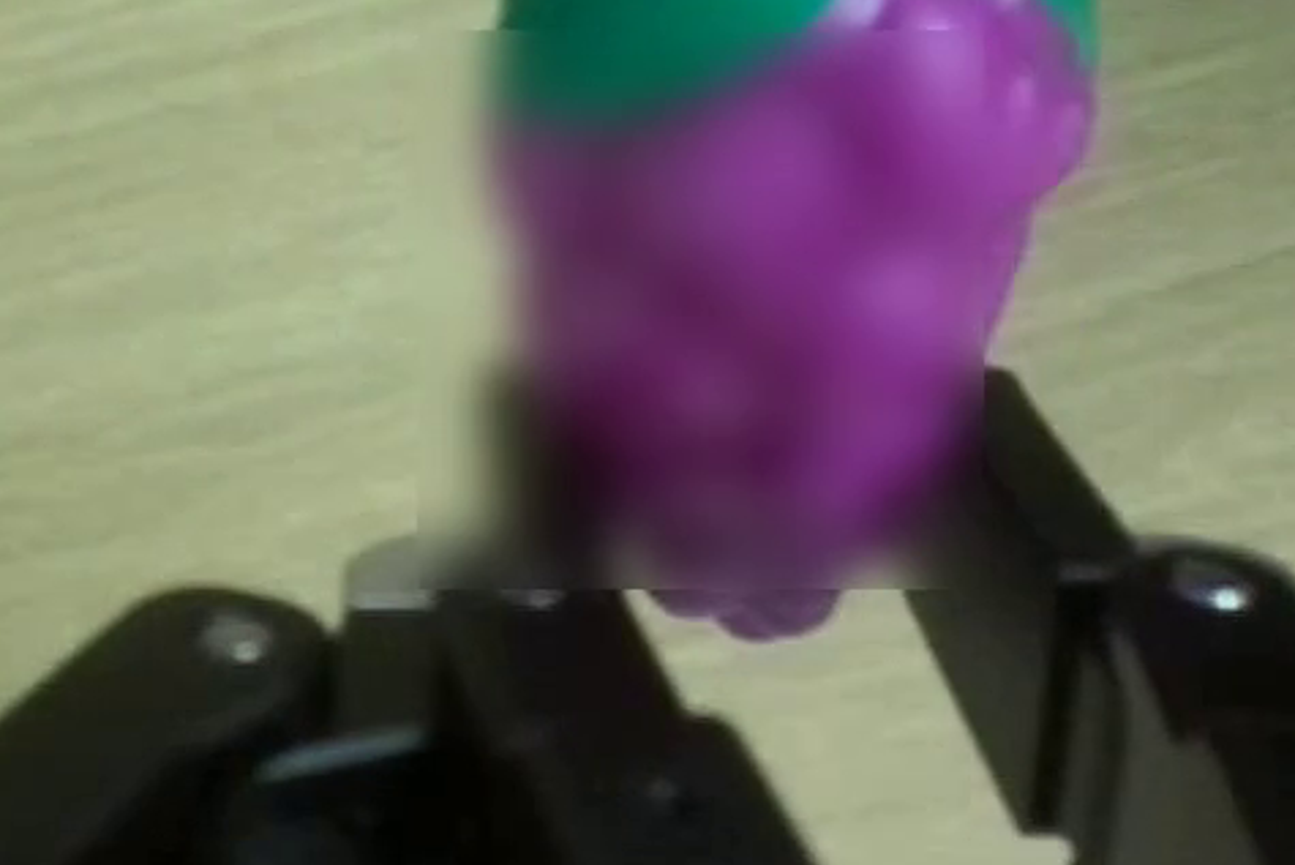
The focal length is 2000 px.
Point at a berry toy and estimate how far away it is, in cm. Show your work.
Location: (800, 159)
Edges: (502, 9), (1028, 241)
Span in the image = √((1028 − 502)² + (241 − 9)²) = 575 px
Physical span ≈ 4.0 cm
Distance = focal length × physical span / span in the image = 2000 × 4.0 / 575 = 13.9 cm
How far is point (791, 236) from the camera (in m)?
0.133
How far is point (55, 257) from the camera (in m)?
0.284
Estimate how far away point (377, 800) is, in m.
0.119
